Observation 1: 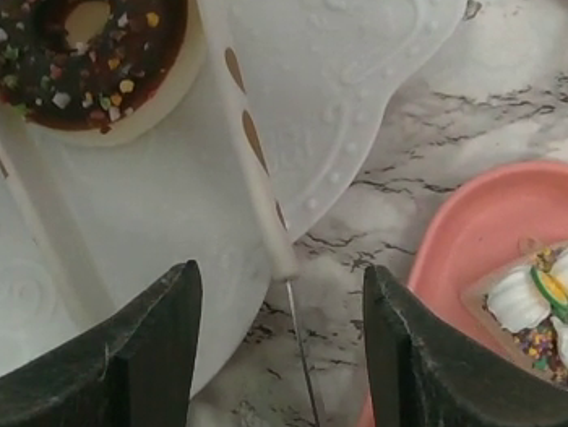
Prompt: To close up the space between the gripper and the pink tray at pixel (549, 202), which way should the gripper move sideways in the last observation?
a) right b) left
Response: a

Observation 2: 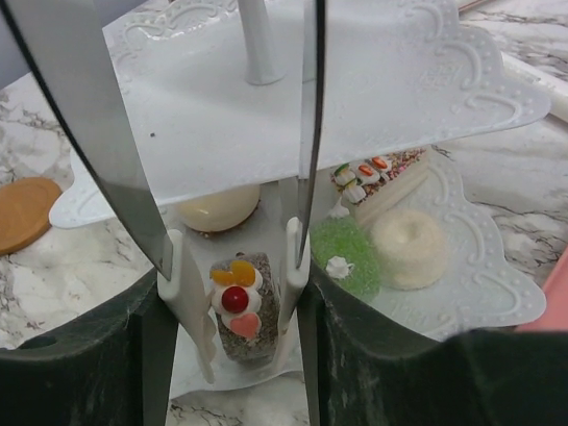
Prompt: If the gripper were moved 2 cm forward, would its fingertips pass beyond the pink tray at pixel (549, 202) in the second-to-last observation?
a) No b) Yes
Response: a

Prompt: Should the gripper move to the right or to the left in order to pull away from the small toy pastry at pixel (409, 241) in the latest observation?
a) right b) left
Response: b

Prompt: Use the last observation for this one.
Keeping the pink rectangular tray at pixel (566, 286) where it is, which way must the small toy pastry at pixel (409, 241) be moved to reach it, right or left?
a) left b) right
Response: b

